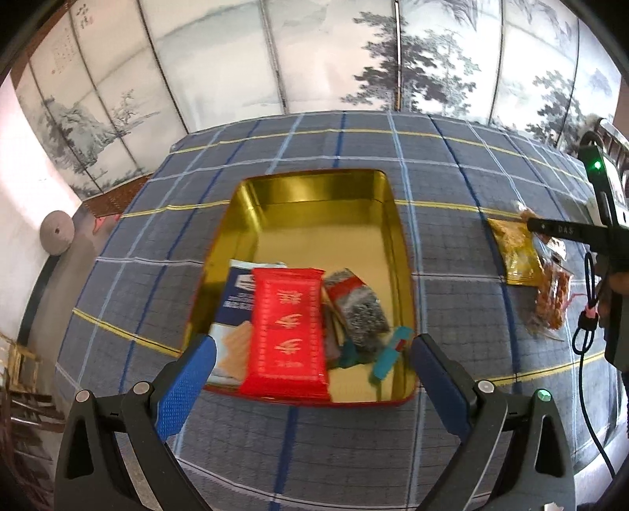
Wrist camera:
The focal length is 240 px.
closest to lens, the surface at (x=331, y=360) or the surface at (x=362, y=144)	the surface at (x=331, y=360)
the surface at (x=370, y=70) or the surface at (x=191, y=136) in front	the surface at (x=191, y=136)
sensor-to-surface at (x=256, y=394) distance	15 cm
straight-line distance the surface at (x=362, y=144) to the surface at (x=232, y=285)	33 cm
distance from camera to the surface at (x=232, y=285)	21 cm
